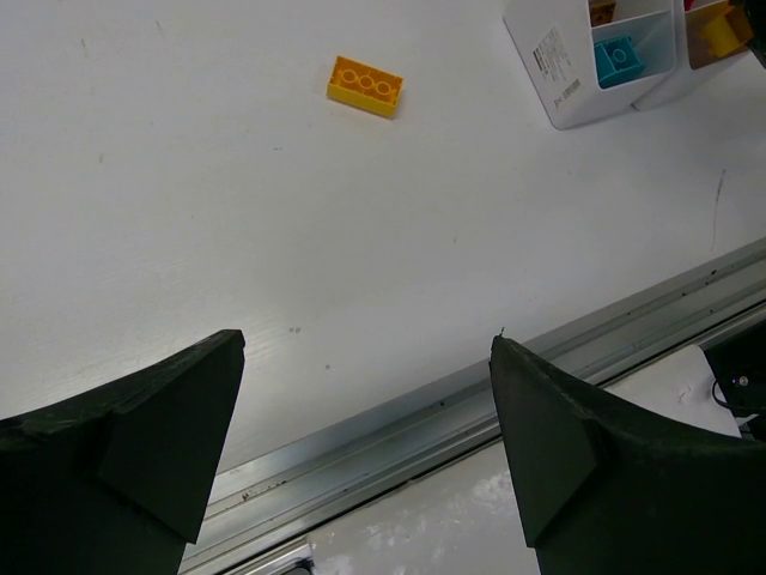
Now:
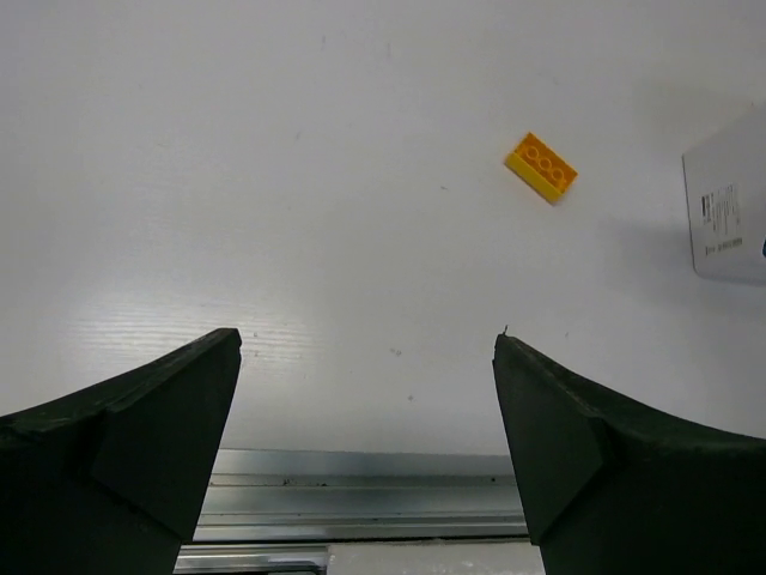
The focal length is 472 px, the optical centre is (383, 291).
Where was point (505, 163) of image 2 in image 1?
[328, 96]
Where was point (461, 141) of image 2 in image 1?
[276, 93]
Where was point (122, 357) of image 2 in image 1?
hidden
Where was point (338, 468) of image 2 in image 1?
[288, 463]
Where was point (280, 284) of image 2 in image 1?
[152, 316]
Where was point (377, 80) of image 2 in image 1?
[161, 65]
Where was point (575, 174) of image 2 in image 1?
[400, 79]
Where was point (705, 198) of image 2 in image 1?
[536, 52]
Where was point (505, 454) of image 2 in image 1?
[441, 376]
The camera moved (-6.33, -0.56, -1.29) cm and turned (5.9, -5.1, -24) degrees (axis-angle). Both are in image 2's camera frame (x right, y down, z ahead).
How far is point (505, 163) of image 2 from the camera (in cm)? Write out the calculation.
Same point in image 1: (328, 96)
Lens distortion: small
With the camera's turn undone = (328, 96) rotated by (-5.9, 5.1, 24) degrees = (441, 153)
Parallax in x = 441 − 505 = -64 px
Pixels from centre = 441 − 383 = 58 px
Depth = (focal length × move right − pixels from centre × move ahead) / parallax = (472 × (-6.33) − 58 × (-1.29)) / (-64) = (-2987.76 − (-74.82)) / (-64) = -2912.94 / (-64) = 45.5 cm
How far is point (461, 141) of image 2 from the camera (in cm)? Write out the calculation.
Same point in image 1: (276, 93)
Lens distortion: small
With the camera's turn undone = (276, 93) rotated by (-5.9, 5.1, 24) degrees = (397, 132)
Parallax in x = 397 − 461 = -64 px
Pixels from centre = 397 − 383 = 14 px
Depth = (focal length × move right − pixels from centre × move ahead) / parallax = (472 × (-6.33) − 14 × (-1.29)) / (-64) = (-2987.76 − (-18.06)) / (-64) = -2969.7 / (-64) = 46.4 cm
